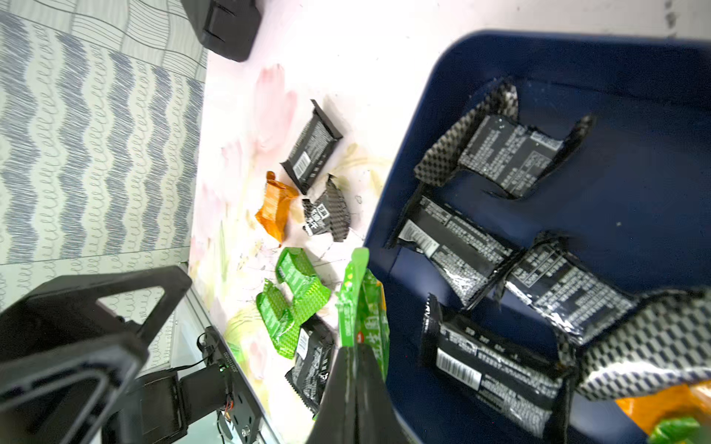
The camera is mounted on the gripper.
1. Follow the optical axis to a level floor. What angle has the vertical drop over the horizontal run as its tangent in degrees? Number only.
50
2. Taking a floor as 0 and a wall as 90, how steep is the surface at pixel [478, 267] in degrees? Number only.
15
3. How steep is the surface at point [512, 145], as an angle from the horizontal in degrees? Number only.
2
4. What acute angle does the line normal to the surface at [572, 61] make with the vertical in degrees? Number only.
87
